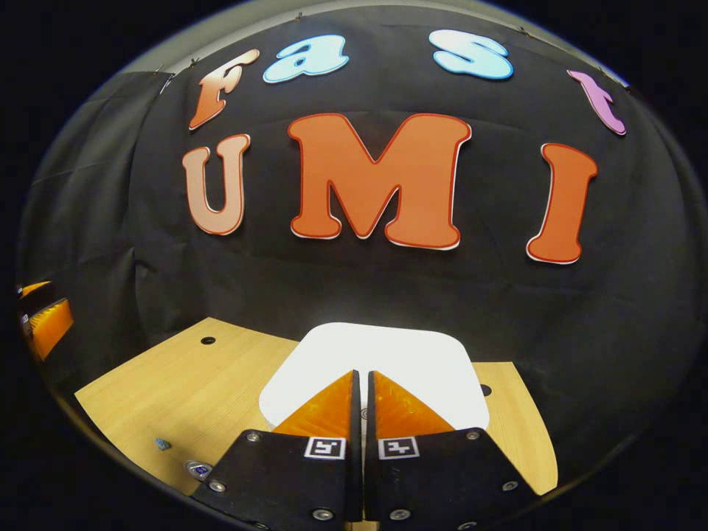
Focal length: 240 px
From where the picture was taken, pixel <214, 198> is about 55 cm away.
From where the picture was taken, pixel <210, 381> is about 42 cm away.
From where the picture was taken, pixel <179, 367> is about 43 cm away.
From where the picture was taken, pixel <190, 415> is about 30 cm away.
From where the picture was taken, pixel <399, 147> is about 39 cm away.
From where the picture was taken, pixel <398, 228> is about 45 cm away.
